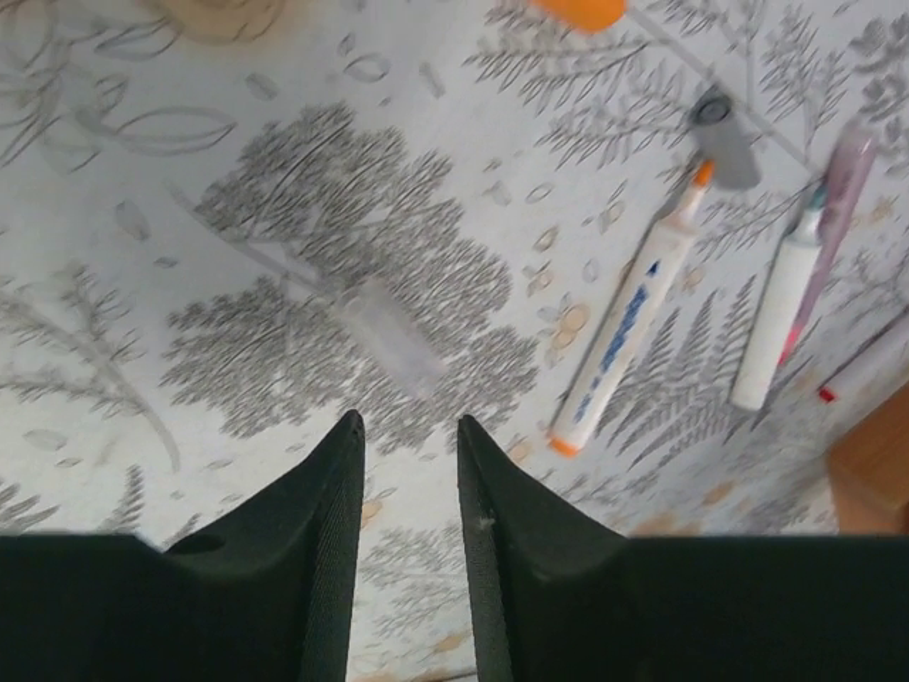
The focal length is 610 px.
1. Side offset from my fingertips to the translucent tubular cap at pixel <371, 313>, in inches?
left by 0.4 in
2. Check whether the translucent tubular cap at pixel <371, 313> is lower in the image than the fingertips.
no
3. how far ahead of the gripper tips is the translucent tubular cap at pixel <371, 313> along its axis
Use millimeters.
~30 mm
